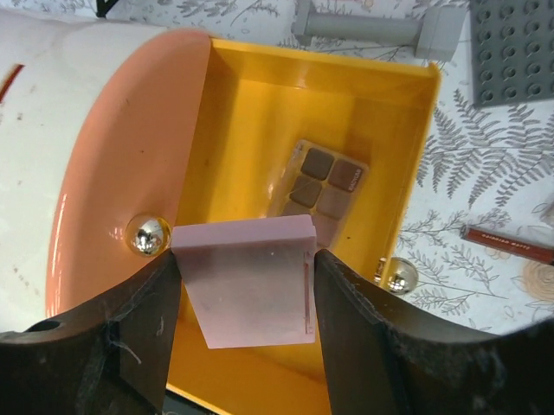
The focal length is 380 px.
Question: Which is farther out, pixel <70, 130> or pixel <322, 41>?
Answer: pixel <322, 41>

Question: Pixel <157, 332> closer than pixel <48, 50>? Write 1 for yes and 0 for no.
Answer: 1

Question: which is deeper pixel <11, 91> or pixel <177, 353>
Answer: pixel <177, 353>

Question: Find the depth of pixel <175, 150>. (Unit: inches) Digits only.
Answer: 7.9

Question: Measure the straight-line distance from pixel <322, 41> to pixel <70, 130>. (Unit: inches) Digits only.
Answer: 10.9

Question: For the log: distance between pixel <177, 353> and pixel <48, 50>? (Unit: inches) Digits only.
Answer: 8.1

